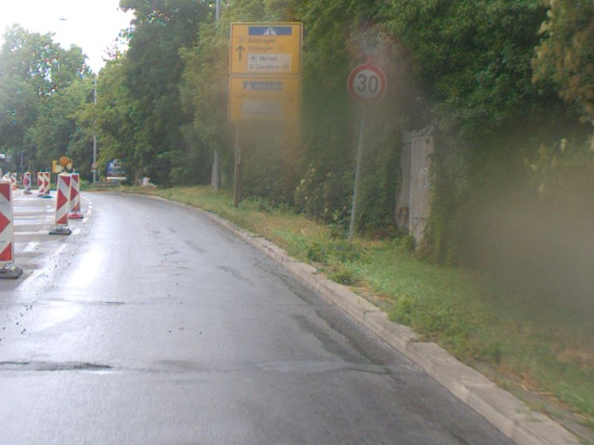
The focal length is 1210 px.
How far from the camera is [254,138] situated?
4867 centimetres

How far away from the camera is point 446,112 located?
18008mm

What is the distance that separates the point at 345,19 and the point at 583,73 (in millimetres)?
18007

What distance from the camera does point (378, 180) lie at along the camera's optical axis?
27.4 meters

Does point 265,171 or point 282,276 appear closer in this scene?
point 282,276

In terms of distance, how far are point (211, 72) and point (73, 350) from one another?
4063 centimetres

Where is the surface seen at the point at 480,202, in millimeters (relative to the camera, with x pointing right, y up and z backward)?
(2659, 281, -17922)

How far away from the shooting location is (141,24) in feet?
226

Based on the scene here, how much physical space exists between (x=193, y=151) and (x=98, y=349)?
64295mm

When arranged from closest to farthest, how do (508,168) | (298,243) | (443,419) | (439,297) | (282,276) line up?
(443,419) → (439,297) → (282,276) → (508,168) → (298,243)

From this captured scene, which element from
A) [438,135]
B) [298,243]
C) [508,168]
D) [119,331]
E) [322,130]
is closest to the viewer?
[119,331]

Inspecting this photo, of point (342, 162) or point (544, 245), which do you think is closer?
point (544, 245)

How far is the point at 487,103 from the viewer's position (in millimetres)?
17170

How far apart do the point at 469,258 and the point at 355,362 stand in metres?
10.3

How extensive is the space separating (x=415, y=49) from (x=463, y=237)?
2851 mm

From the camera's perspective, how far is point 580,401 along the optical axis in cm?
754

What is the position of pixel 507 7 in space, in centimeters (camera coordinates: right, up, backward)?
(279, 275, -1628)

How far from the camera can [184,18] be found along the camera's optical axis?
72.5 metres

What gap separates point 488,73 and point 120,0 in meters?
55.0

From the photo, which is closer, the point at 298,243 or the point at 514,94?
the point at 514,94

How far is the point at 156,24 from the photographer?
228 feet

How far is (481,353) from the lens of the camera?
29.9 feet

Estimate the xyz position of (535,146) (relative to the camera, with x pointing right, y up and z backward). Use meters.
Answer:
(3.35, 1.03, -17.38)
